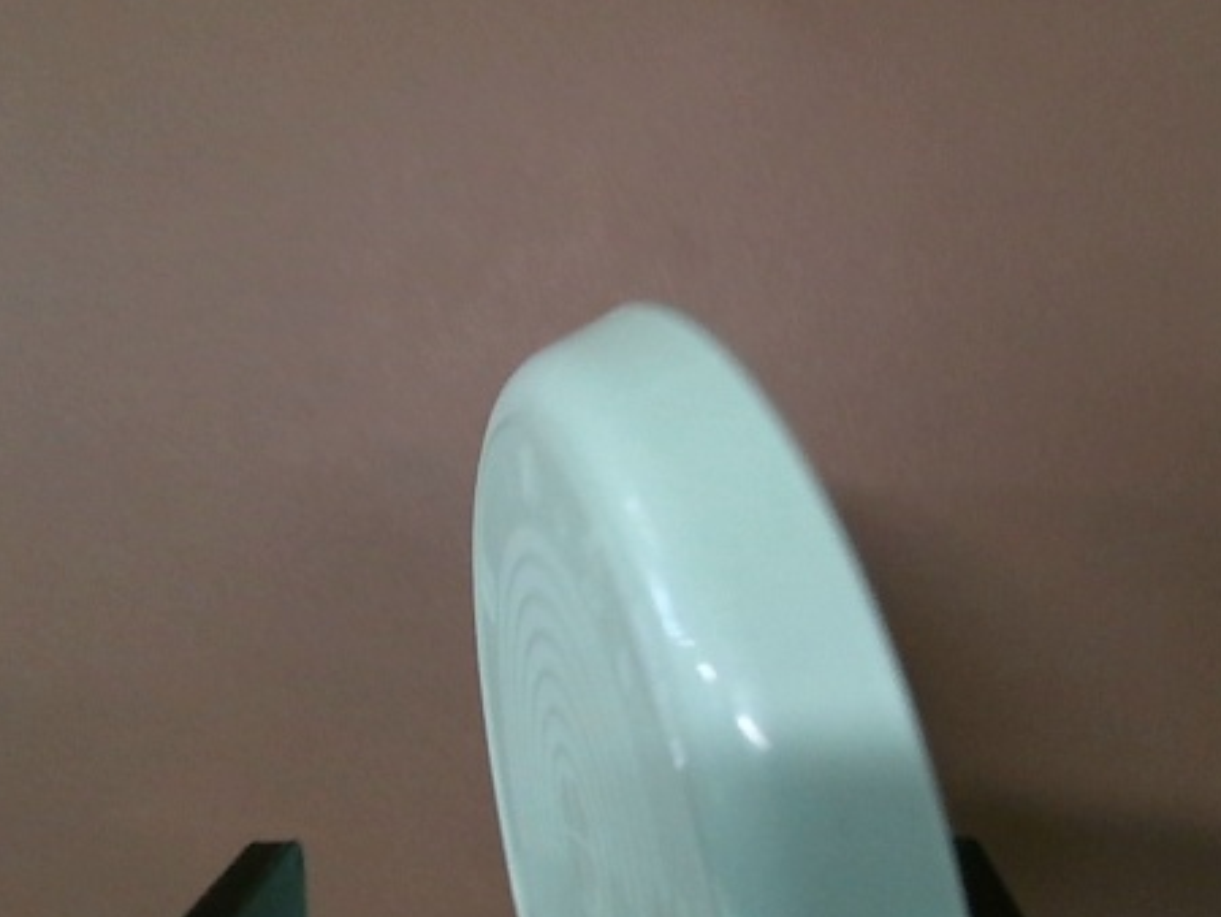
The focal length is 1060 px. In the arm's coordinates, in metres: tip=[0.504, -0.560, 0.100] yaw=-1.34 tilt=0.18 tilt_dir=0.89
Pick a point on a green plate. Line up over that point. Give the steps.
Green plate: at (701, 728)
Going straight down, the gripper lands at: (615, 862)
Offset right in the image ≈ 0.020 m
Offset up in the image ≈ 0.031 m
Image right, in the arm's axes = (cos(yaw), sin(yaw)) = (cos(-1.34), sin(-1.34)) = (0.229, -0.973)
Image up, in the arm's axes = (-sin(yaw), cos(yaw)) = (0.973, 0.229)
Move = offset right × image right + offset up × image up = 0.020 × (0.229, -0.973) + 0.031 × (0.973, 0.229) = (0.035, -0.012) m
Target = tip + move = (0.504, -0.560) + (0.035, -0.012) = (0.539, -0.572) m
Length of the move = √(0.035² + (-0.012)²) = 0.037 m
Lined up already (within 0.02 m)? 0.037 ≥ 0.02, so no
